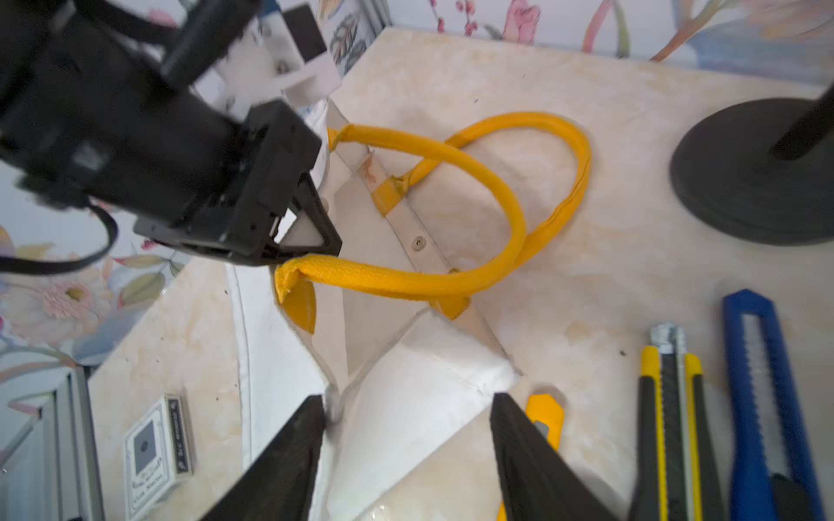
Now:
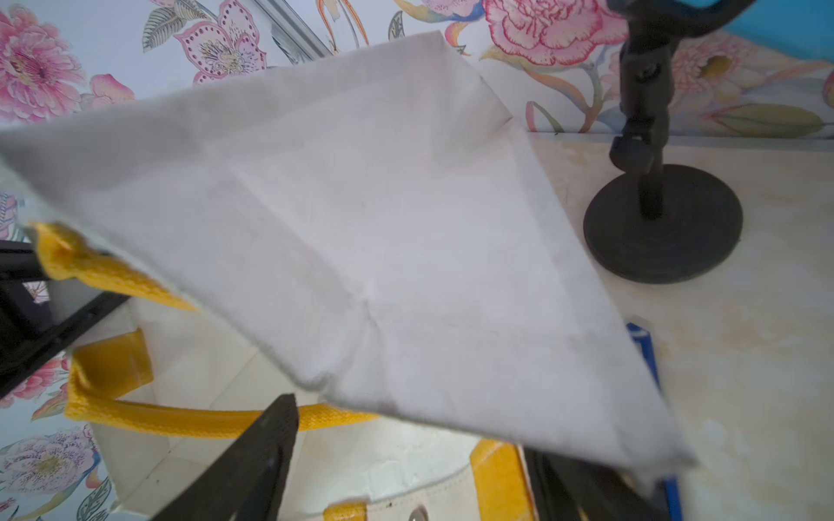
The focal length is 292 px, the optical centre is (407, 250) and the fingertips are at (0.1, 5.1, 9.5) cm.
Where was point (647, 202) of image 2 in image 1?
[798, 136]
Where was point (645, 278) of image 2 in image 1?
[761, 234]
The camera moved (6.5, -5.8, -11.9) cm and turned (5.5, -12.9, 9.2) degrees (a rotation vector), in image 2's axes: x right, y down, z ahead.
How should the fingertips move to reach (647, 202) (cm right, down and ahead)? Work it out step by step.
Match in image 1: (798, 136)
Lens distortion: small
Without the rotation = (798, 136) rotated by (-5.5, 12.9, -9.2) degrees = (993, 36)
Disparity in x = 993 - 647 = 346 px
Pixels from centre = 993 - 407 = 586 px
Depth = (focal length * move right - pixels from centre * move ahead) / disparity = (292 * 6.5 - 586 * (-11.9)) / 346 = (1898 - (-6973.4)) / 346 = 8871.4 / 346 = 25.6 cm
Right of the camera ≈ 21.1 cm
Down from the camera ≈ -3.9 cm
Offset = (right, down, depth) - fingertips = (21.1, -3.9, 25.6) - (0.1, 5.1, 9.5) = (21.0, -9.0, 16.1) cm
If I closed now, would that point be between the fingertips? no
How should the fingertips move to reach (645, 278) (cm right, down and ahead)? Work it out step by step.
Match in image 1: (761, 234)
Lens distortion: small
Without the rotation = (761, 234) rotated by (-5.5, 12.9, -9.2) degrees = (972, 176)
Disparity in x = 972 - 645 = 327 px
Pixels from centre = 972 - 407 = 565 px
Depth = (focal length * move right - pixels from centre * move ahead) / disparity = (292 * 6.5 - 565 * (-11.9)) / 327 = (1898 - (-6723.5)) / 327 = 8621.5 / 327 = 26.4 cm
Right of the camera ≈ 21.6 cm
Down from the camera ≈ 2.4 cm
Offset = (right, down, depth) - fingertips = (21.6, 2.4, 26.4) - (0.1, 5.1, 9.5) = (21.5, -2.7, 16.9) cm
If I closed now, would that point be between the fingertips? no
